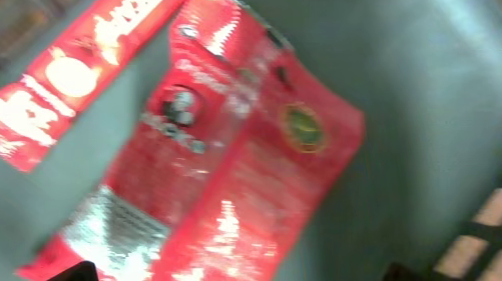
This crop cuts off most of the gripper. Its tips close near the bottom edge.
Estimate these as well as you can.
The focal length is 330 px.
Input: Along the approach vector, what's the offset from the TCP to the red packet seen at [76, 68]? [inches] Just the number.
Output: 3.3
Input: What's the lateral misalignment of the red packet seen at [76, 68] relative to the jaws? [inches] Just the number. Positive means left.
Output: 2.9
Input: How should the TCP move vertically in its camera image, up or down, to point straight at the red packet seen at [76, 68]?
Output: up
